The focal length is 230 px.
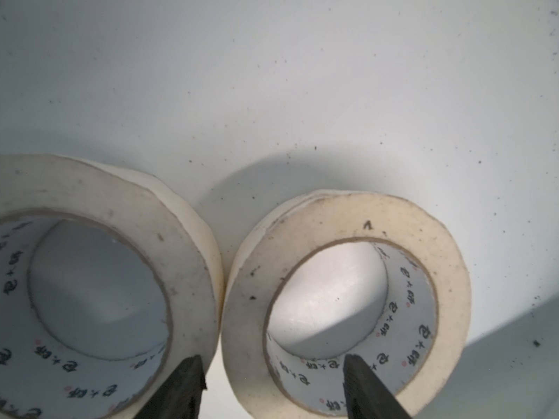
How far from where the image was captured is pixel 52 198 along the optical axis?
76 millimetres

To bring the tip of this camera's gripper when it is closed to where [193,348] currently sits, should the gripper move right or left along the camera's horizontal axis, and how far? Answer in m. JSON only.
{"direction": "left", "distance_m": 0.032}

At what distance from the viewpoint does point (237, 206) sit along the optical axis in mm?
123

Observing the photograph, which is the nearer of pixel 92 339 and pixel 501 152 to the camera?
pixel 92 339

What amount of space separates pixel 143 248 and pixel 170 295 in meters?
0.018

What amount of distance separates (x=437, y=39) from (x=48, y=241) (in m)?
0.218

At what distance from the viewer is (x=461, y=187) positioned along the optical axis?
140 millimetres

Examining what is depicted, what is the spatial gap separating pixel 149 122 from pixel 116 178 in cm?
4.7

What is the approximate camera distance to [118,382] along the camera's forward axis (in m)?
0.103

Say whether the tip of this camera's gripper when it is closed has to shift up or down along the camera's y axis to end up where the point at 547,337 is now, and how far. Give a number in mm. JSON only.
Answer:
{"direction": "down", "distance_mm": 31}

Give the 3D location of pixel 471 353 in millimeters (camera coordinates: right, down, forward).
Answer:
(131, 92, 157)

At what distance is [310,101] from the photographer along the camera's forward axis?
12.2 cm

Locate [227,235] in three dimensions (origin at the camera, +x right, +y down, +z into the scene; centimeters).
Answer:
(-2.8, 1.3, 12.4)

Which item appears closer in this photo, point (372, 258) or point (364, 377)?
point (364, 377)

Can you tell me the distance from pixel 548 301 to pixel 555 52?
0.485ft

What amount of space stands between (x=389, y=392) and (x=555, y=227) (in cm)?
17.7

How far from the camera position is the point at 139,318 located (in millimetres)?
123

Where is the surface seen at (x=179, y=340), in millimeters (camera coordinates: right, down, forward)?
(-37, 46, 85)

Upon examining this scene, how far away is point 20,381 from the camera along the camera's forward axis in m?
0.091

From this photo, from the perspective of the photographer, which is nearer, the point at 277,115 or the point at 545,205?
the point at 277,115

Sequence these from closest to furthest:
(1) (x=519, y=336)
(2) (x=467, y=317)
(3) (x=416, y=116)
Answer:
1. (2) (x=467, y=317)
2. (3) (x=416, y=116)
3. (1) (x=519, y=336)

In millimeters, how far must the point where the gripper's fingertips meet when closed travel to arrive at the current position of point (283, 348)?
47

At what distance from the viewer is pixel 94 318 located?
12.0 centimetres

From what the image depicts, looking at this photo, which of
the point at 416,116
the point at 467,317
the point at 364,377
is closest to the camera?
the point at 364,377

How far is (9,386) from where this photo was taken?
8.8 centimetres

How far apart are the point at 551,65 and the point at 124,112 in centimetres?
23.1

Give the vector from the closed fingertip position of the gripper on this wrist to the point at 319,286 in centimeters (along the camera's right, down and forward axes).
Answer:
(2.4, -1.2, 4.2)
